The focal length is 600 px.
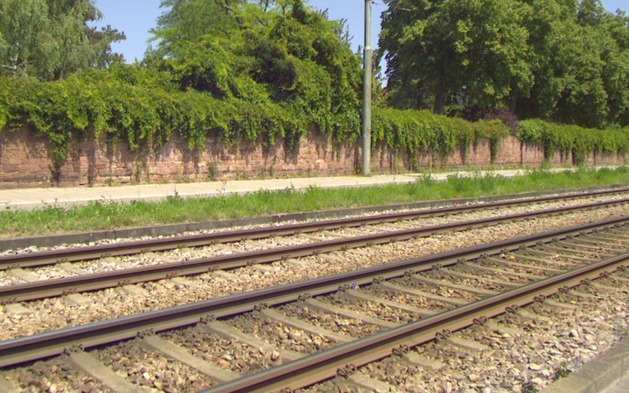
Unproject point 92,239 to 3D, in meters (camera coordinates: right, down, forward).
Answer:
(-3.26, 0.64, 8.48)

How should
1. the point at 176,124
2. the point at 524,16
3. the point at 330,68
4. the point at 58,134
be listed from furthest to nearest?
the point at 524,16, the point at 330,68, the point at 176,124, the point at 58,134

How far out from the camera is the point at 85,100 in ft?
45.9

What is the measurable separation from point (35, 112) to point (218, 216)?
5.99 meters

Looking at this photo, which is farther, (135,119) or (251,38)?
(251,38)

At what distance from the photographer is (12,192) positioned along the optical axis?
1253cm

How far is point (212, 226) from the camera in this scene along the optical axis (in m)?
10.2

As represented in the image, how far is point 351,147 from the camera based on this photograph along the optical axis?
23882 mm

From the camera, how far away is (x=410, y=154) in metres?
27.7

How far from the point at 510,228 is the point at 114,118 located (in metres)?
9.52

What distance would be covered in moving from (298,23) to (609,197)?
37.9 ft

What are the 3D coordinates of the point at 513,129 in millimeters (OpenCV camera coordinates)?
(11321, -3845, 37055)

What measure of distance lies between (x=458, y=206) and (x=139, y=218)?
824 cm

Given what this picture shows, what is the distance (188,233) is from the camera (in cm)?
979

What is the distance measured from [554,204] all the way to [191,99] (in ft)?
34.7

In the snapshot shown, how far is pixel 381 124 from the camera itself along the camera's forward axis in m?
24.9

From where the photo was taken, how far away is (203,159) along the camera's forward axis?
701 inches

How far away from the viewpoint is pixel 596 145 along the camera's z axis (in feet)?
162

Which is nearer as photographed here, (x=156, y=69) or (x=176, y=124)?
(x=176, y=124)

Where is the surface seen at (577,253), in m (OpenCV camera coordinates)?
(3.86, 0.79, 9.88)

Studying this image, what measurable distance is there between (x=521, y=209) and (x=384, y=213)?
542cm

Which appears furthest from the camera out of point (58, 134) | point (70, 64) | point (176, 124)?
point (70, 64)

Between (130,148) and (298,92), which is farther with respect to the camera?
(298,92)
